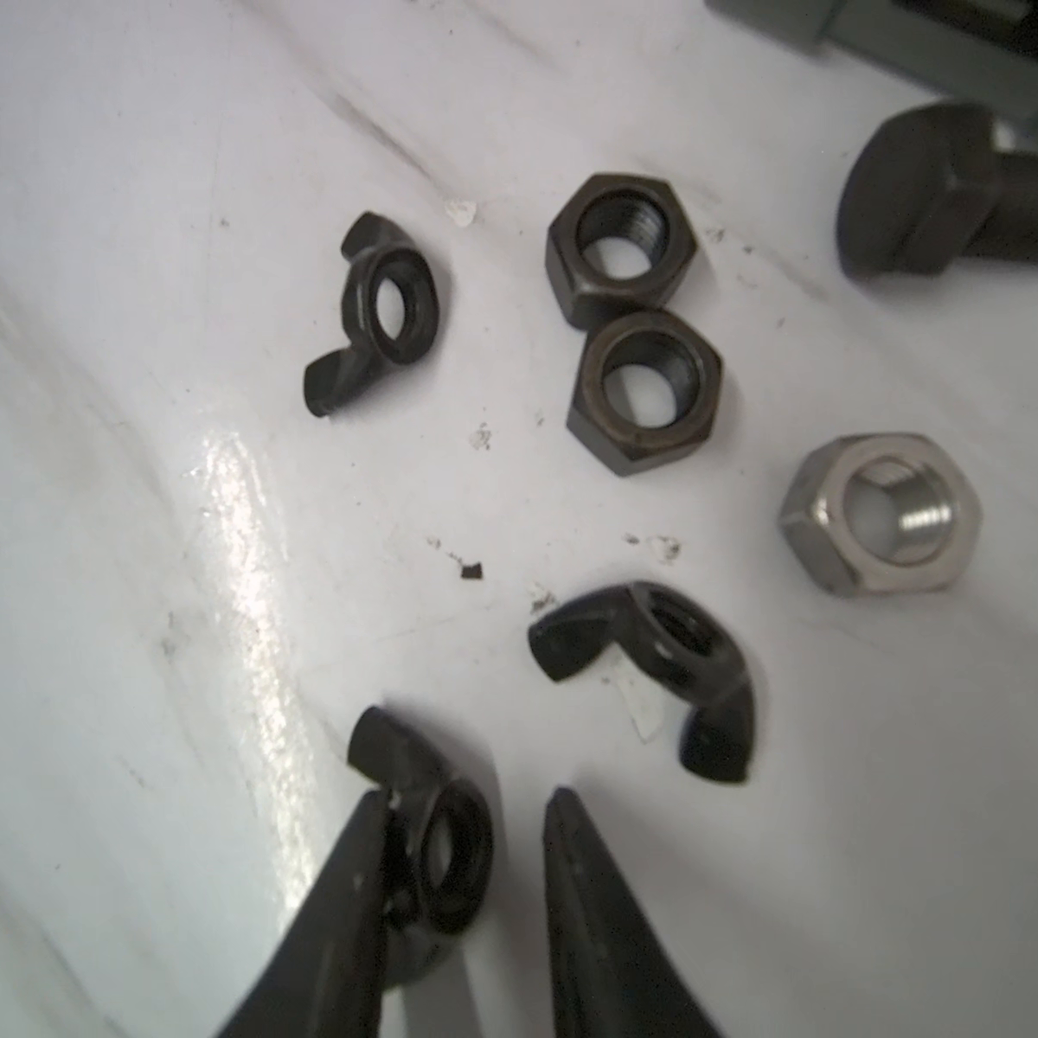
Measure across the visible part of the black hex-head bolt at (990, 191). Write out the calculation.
Actual size ~ 2.4 cm
Opposite edges: (984, 107), (995, 258)
Apparent size = sqrt((995 - 984)**2 + (258 - 107)**2) = 151 px
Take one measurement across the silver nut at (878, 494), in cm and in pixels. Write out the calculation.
Actual size ~ 2.3 cm
Opposite edges: (874, 434), (885, 593)
Apparent size = sqrt((885 - 874)**2 + (593 - 434)**2) = 159 px
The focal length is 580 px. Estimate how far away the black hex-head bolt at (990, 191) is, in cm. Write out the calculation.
Depth = focal length * actual size / apparent size = 580 * 2.4 / 151 = 9.2 cm
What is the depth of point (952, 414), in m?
0.104
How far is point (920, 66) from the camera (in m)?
0.109
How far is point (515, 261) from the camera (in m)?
0.118
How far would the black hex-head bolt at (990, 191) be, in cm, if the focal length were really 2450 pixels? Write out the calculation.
Depth = focal length * actual size / apparent size = 2450 * 2.4 / 151 = 38.9 cm
